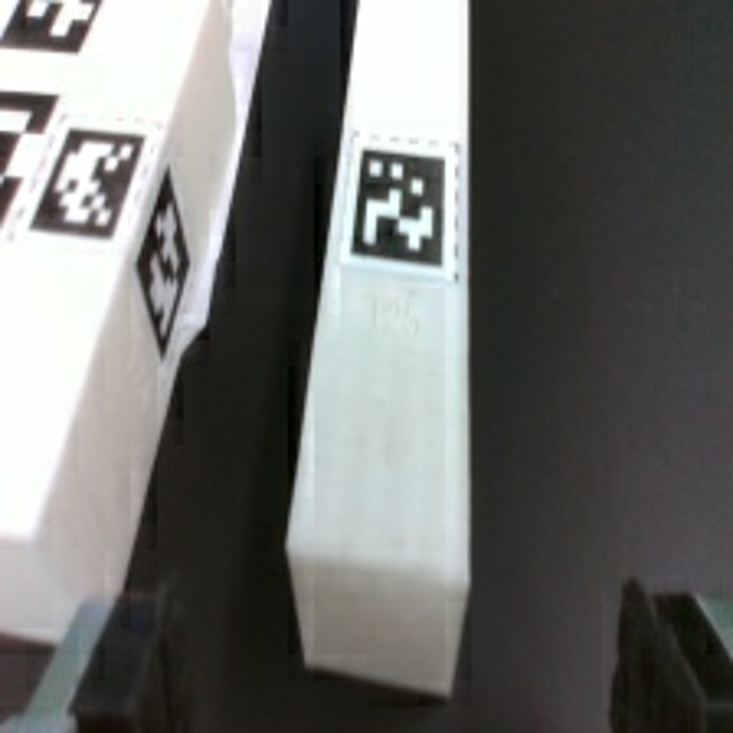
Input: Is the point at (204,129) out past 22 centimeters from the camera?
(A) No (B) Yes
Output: A
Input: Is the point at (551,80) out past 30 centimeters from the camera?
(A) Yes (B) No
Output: B
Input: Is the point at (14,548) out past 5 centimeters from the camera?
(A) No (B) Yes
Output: B
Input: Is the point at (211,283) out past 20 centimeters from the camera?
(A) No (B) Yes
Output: A
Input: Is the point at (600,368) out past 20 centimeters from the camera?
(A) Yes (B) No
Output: B
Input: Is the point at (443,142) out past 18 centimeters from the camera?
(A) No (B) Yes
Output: A
